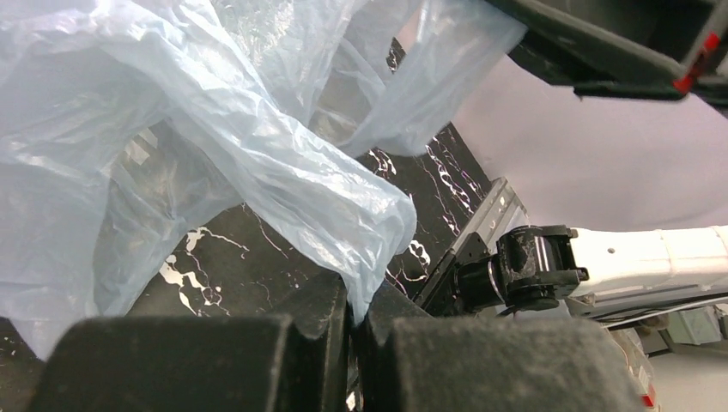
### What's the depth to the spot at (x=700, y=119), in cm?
50.8 cm

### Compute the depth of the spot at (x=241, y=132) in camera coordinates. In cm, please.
10.2 cm

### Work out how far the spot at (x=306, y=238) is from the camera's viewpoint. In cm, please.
10.5 cm

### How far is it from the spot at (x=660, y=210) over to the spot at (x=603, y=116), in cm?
18.0 cm

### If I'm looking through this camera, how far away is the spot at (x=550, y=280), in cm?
37.6 cm

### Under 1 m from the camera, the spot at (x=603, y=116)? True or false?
True

